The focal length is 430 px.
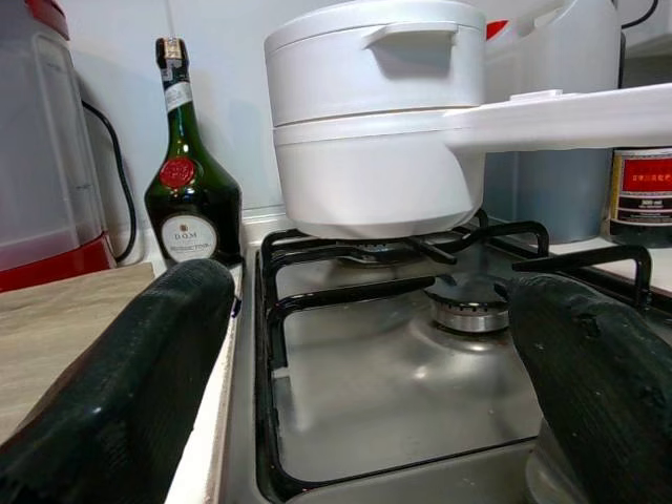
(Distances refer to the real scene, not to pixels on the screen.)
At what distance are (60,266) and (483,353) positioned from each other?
34.9 centimetres

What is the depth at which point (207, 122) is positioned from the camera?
1.698 feet

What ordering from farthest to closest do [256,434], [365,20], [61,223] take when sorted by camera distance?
[61,223] > [365,20] > [256,434]

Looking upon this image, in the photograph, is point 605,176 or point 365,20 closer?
point 365,20

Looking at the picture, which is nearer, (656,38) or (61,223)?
(61,223)

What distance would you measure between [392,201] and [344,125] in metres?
0.065

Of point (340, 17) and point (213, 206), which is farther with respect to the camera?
point (213, 206)

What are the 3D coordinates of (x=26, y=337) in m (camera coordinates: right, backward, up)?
(-0.218, -0.303, -0.064)

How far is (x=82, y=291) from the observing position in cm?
34.6

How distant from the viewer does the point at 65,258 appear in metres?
0.373

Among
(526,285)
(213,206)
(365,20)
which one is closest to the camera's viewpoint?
(526,285)

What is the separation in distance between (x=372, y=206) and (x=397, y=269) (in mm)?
75

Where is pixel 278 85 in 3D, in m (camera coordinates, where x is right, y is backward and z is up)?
(-0.045, -0.347, 0.131)

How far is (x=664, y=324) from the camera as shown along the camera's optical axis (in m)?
0.252

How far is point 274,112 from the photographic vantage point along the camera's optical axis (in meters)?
0.364

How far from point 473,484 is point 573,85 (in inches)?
15.81

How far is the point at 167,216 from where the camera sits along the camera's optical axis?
430mm

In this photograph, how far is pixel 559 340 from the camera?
79 millimetres

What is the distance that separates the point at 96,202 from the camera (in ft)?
1.405

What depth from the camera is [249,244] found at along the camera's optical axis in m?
0.516

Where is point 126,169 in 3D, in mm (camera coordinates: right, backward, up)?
(-247, -507, 92)

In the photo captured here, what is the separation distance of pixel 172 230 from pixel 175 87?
14.4 centimetres

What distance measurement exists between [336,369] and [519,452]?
0.097 meters
